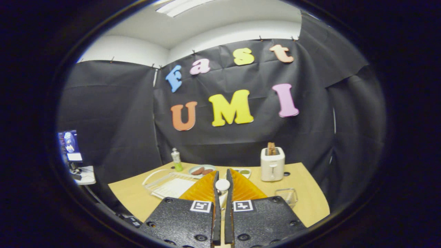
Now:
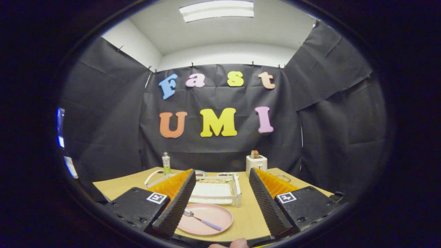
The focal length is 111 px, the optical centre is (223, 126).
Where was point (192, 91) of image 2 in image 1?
[198, 78]
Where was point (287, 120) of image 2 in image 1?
[314, 99]
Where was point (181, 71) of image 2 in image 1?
[185, 61]
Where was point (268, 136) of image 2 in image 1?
[292, 121]
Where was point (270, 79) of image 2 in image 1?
[286, 51]
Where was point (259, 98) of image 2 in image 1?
[277, 74]
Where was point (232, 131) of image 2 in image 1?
[247, 117]
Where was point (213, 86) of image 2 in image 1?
[219, 68]
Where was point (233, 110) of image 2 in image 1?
[246, 92]
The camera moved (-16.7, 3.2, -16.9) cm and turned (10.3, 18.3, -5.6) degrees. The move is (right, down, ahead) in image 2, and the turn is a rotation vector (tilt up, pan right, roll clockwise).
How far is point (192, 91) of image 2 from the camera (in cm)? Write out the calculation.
Match in image 1: (198, 78)
Lens distortion: too large to triangulate
Depth: about 109.1 cm
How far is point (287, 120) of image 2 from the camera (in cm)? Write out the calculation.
Match in image 1: (314, 99)
Lens distortion: too large to triangulate
Depth: about 104.0 cm
